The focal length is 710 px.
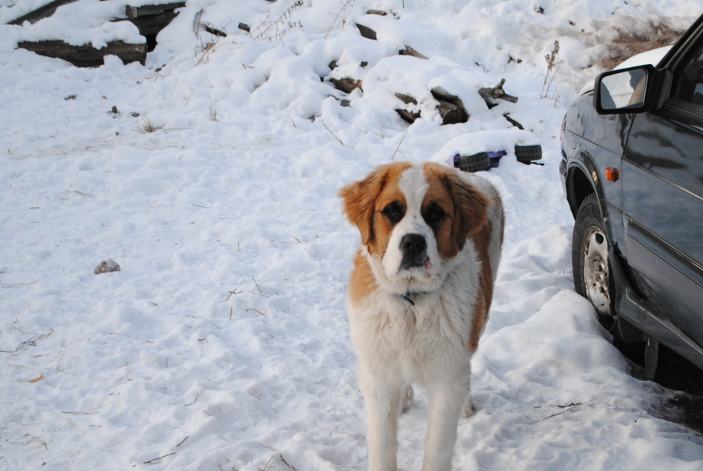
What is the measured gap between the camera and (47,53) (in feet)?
40.1

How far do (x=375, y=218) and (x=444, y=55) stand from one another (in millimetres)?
7778

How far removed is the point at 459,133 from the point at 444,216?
5752mm

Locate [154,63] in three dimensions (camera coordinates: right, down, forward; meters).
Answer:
(-3.24, -2.82, 12.48)

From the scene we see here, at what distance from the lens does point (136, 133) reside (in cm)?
938

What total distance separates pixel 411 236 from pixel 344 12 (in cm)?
948

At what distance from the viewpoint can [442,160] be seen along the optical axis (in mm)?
8040

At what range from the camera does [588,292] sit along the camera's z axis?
16.0ft

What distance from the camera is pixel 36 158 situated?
27.4 ft

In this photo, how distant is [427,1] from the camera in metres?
12.2

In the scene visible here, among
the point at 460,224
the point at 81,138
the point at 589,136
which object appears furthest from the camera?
the point at 81,138

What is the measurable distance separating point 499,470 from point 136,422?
75.9 inches

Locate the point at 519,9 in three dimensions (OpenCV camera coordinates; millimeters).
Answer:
(2749, -3654, 11737)

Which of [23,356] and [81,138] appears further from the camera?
[81,138]

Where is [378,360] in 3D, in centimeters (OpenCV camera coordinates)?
(13, 58, 325)

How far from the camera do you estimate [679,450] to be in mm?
3394

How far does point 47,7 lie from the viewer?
1302 centimetres

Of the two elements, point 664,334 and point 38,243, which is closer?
point 664,334

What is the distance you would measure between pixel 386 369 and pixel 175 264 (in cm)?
312

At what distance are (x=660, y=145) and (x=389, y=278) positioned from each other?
4.98 ft

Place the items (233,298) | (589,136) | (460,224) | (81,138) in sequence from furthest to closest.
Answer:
1. (81,138)
2. (233,298)
3. (589,136)
4. (460,224)

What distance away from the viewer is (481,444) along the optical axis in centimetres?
369

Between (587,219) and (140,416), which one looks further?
(587,219)
